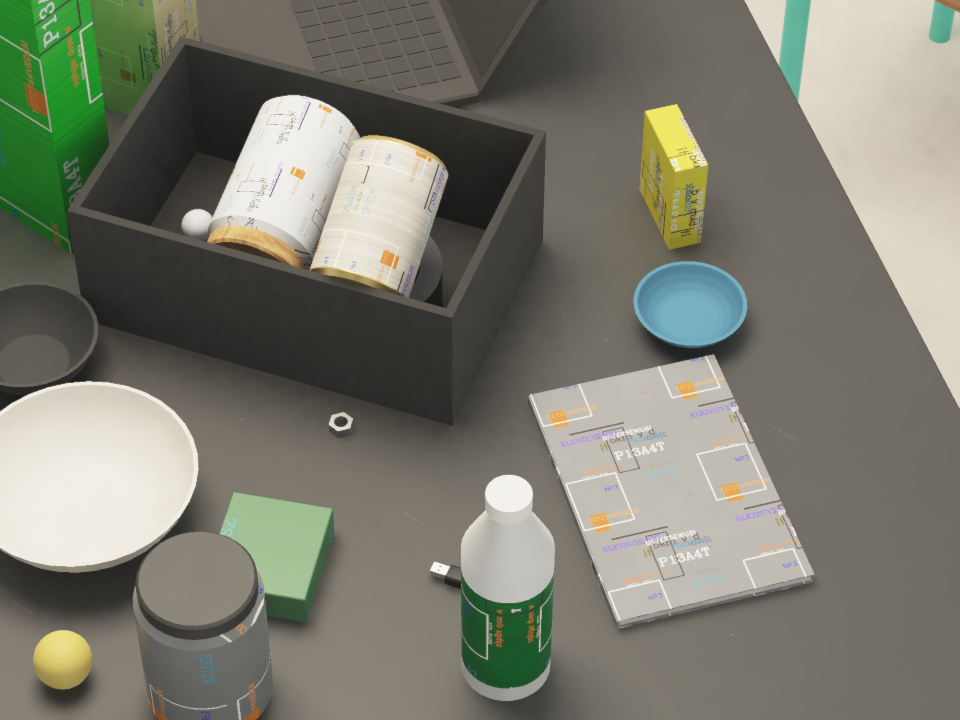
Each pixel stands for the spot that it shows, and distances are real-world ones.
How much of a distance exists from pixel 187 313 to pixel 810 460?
1.551 feet

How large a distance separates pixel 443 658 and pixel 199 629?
210 millimetres

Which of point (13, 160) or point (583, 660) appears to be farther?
point (13, 160)

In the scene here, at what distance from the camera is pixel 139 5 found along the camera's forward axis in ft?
6.961

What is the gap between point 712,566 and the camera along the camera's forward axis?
6.293 ft

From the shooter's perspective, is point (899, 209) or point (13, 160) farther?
point (899, 209)

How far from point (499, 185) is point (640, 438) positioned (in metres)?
0.240

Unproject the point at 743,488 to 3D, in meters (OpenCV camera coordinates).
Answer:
(0.190, 0.092, 1.964)

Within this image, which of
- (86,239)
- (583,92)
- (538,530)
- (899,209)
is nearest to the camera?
(538,530)

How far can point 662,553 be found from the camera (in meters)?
1.925

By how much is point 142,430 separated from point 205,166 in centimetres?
29.3

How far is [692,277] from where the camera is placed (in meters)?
2.095

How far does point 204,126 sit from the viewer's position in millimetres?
2169

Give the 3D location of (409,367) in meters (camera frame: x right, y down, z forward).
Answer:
(-0.051, 0.005, 1.981)

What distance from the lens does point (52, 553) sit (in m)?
1.929

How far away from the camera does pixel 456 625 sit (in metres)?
1.896

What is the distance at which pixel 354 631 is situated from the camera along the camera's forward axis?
1.892 m
